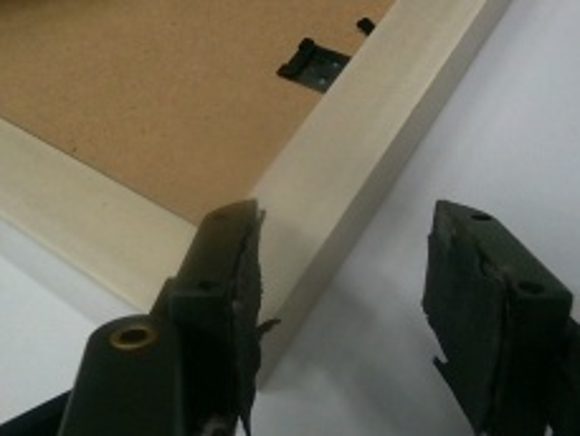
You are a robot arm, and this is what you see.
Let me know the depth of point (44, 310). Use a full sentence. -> Point (44, 310) has a depth from the camera of 5.8 inches.
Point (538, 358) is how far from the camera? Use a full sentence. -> The camera sees point (538, 358) at a depth of 2.9 inches.
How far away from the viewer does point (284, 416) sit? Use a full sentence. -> Relative to the camera, point (284, 416) sits at a depth of 4.8 inches.
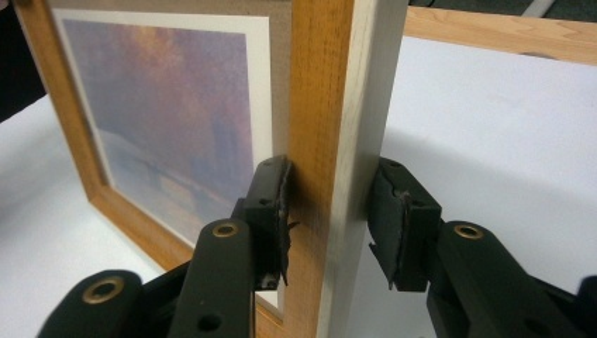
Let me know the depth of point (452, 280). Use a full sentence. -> Point (452, 280) has a depth from the camera of 2.4 inches.
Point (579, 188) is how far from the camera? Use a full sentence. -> The camera sees point (579, 188) at a depth of 7.2 inches.
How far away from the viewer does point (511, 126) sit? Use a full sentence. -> Relative to the camera, point (511, 126) sits at a depth of 8.8 inches.
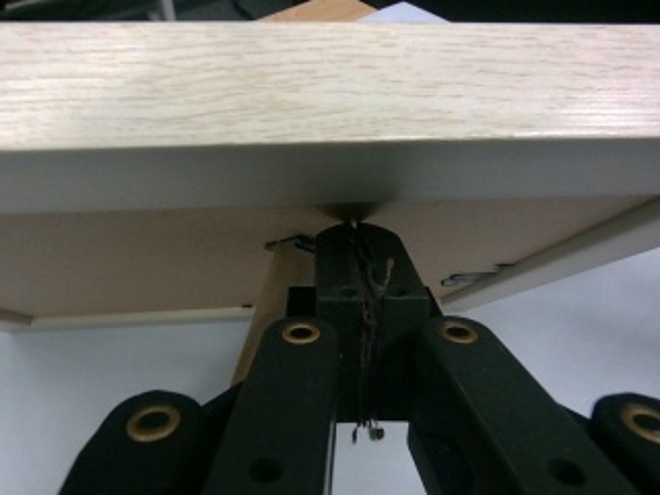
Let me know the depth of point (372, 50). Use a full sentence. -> Point (372, 50) has a depth from the camera of 2.8 inches.
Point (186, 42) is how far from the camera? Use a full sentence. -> The camera sees point (186, 42) at a depth of 2.7 inches.
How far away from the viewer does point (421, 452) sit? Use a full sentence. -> Relative to the camera, point (421, 452) sits at a depth of 3.1 inches.
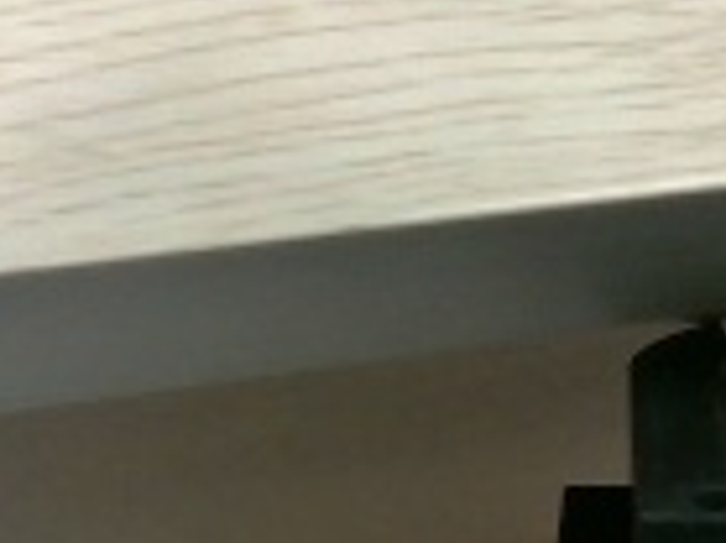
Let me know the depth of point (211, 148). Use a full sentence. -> Point (211, 148) has a depth from the camera of 3.1 inches.
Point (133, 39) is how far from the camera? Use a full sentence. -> The camera sees point (133, 39) at a depth of 3.3 inches.
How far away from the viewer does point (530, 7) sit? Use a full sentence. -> Relative to the camera, point (530, 7) sits at a depth of 3.3 inches.
